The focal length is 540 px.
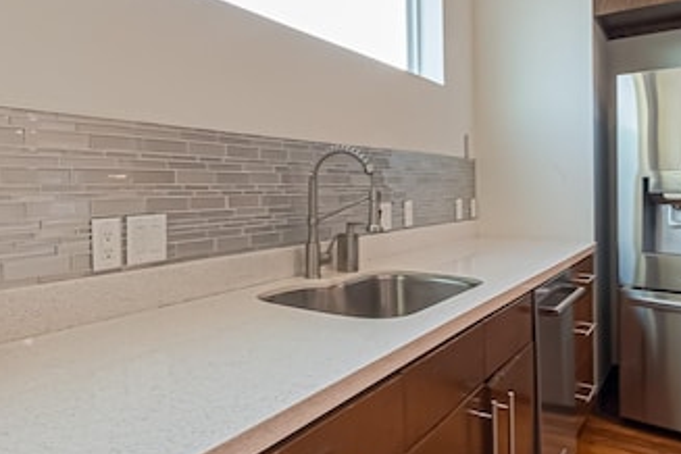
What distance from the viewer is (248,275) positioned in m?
1.45

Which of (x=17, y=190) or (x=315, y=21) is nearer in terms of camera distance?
(x=17, y=190)

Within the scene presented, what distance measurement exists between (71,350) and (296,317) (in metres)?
0.46

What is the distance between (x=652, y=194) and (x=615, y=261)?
0.55 m

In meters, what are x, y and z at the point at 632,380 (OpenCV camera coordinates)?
(1.23, 0.65, 2.65)

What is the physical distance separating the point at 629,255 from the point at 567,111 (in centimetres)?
74

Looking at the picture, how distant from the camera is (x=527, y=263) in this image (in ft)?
6.33

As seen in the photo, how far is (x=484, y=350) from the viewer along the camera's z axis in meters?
1.31

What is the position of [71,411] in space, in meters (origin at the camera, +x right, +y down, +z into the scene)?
(-0.33, 0.22, 0.63)

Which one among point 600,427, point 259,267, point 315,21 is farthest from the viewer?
point 600,427

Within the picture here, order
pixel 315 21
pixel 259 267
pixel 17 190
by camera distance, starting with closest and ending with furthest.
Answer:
pixel 17 190
pixel 259 267
pixel 315 21

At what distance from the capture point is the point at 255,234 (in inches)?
58.6

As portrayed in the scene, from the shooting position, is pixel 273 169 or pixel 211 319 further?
pixel 273 169

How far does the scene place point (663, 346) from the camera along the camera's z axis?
2572mm

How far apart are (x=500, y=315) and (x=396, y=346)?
1.82ft

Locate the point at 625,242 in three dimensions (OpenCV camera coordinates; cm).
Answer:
(120, 5, 259)

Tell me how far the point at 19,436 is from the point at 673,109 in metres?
2.63

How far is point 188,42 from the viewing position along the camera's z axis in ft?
4.03

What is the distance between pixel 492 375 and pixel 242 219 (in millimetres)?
714

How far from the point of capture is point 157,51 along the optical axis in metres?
1.15

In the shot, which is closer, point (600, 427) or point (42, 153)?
point (42, 153)

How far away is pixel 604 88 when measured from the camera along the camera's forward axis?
2.95 meters

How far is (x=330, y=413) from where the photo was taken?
2.51 feet
